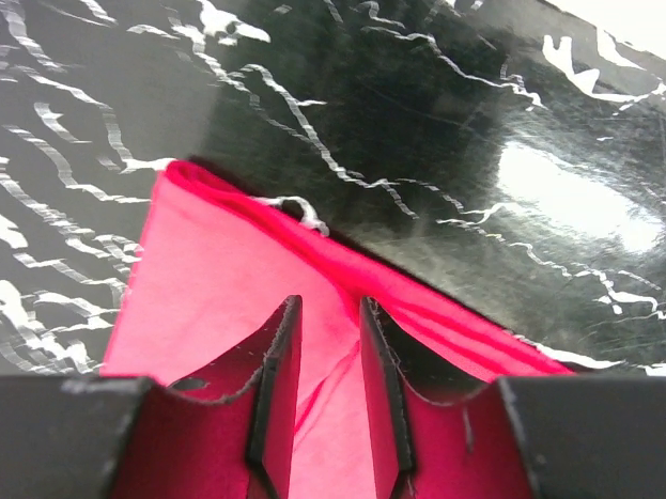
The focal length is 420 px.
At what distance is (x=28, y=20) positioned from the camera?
0.184 metres

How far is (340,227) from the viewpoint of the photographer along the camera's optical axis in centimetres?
17.9

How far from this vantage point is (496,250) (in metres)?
0.164

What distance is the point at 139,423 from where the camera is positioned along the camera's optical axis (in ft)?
0.112

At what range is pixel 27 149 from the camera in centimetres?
21.1

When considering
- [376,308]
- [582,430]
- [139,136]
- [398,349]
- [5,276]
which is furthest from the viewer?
[5,276]

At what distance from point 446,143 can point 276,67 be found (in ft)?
0.234

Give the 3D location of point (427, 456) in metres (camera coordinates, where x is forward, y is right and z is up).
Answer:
(0.056, 0.013, -0.028)

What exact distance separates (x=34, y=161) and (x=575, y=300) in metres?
0.261

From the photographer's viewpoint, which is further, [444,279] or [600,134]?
[444,279]

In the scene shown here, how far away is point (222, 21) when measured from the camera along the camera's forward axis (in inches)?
6.33

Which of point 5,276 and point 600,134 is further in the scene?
point 5,276

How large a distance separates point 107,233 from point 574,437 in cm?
23.1

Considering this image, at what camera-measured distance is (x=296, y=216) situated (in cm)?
18.3

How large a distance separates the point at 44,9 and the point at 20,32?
1.8cm

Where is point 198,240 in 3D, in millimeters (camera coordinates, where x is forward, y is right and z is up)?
(193, -62, 4)

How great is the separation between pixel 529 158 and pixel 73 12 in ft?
0.639

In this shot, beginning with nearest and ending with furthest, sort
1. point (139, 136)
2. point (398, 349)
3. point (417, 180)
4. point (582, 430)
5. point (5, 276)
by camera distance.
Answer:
point (582, 430), point (398, 349), point (417, 180), point (139, 136), point (5, 276)

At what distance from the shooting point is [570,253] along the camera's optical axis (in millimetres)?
157

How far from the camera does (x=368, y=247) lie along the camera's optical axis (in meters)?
0.179

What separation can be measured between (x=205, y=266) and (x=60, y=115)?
0.100 meters

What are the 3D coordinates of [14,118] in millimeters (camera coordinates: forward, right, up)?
(206, -158, 65)

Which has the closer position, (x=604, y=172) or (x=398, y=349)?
(x=398, y=349)
